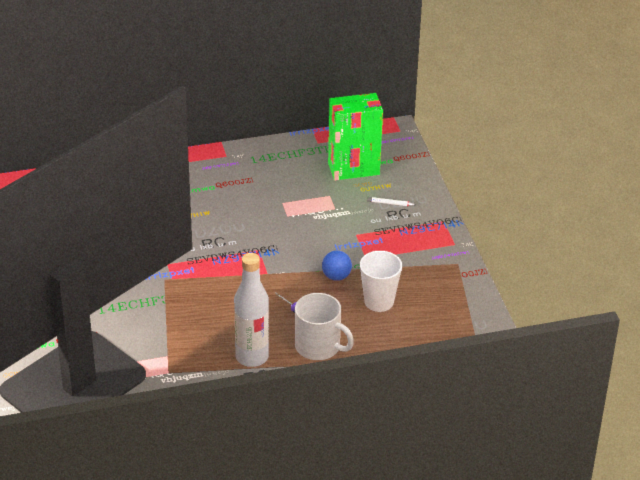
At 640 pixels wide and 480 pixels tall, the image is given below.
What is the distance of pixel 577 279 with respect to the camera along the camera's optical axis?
4555 mm

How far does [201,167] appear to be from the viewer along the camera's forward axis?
3.519m

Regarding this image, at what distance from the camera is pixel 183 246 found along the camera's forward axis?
309.3 centimetres

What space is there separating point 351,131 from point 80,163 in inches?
31.09

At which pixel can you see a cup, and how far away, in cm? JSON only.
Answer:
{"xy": [380, 279], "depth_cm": 313.1}

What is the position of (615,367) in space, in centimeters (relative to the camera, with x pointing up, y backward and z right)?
(-31.8, -430.9, 73.7)

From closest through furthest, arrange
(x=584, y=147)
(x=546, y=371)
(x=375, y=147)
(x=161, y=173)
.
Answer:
1. (x=546, y=371)
2. (x=161, y=173)
3. (x=375, y=147)
4. (x=584, y=147)

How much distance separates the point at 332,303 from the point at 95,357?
0.435 meters

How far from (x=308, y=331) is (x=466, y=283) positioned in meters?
0.370

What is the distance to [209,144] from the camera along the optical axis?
3.577 m

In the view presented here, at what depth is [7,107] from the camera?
11.176 ft

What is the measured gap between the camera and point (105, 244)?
2.923m

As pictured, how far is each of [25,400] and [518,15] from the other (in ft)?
9.596

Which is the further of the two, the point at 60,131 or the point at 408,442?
the point at 60,131

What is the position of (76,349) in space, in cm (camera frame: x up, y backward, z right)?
(-18.7, -295.6, -41.7)

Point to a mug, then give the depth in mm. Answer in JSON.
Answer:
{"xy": [319, 327], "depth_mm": 3048}

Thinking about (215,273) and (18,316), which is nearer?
(18,316)

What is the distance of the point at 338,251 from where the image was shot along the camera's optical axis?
3.243 m

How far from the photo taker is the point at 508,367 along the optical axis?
2.694 meters
